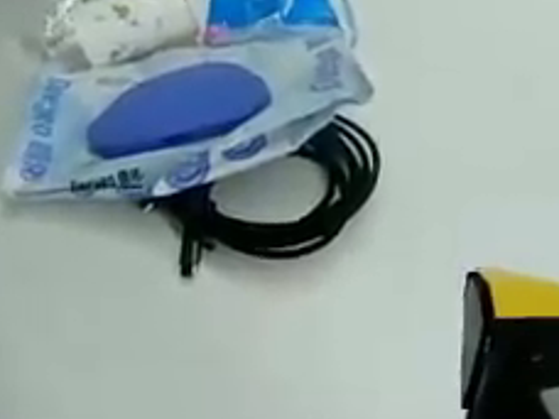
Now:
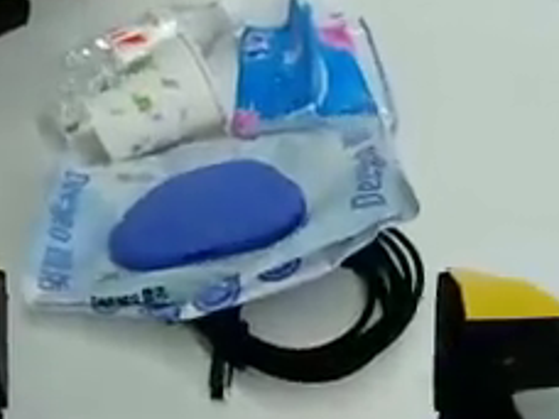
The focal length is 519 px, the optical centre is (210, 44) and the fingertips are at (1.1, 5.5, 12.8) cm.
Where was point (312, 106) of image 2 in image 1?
[278, 15]
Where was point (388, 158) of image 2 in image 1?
[346, 53]
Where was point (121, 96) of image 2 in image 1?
[102, 6]
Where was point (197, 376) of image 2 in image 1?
[168, 253]
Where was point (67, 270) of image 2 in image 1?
[47, 163]
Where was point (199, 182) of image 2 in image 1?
[172, 82]
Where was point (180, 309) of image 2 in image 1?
[153, 186]
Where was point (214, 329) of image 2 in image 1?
[185, 211]
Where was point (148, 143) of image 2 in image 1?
[125, 49]
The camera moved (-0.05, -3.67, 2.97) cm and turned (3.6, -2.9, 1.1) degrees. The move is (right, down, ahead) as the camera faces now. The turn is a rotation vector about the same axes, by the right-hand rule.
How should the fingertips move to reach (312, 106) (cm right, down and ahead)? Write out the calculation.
Same point in image 1: (278, 15)
Lens distortion: small
With the camera's turn undone = (278, 15) rotated by (-3.6, 2.9, -1.1) degrees = (305, 46)
Shift in y = 46 - 106 = -60 px
Pixels from centre = 46 - 44 = 2 px
Depth = (focal length · move down - pixels from centre · move ahead) / shift = (519 · (-3.67) - 2 · 2.97) / (-60) = (-1904.73 - 5.94) / (-60) = -1910.67 / (-60) = 31.8 cm
Right of the camera ≈ 6.4 cm
Down from the camera ≈ 3.9 cm
Offset = (right, down, depth) - fingertips = (6.4, 3.9, 31.8) - (1.1, 5.5, 12.8) = (5.3, -1.6, 19.0) cm
Between the fingers? no
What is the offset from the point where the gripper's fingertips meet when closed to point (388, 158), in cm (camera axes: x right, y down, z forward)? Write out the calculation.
Same point in image 1: (346, 53)
Lens distortion: too large to triangulate
Estimated depth ≈ 25.2 cm
Right of the camera ≈ 9.2 cm
Down from the camera ≈ 5.9 cm
Offset = (right, down, depth) - fingertips = (9.2, 5.9, 25.2) - (1.1, 5.5, 12.8) = (8.1, 0.4, 12.4) cm
Between the fingers? no
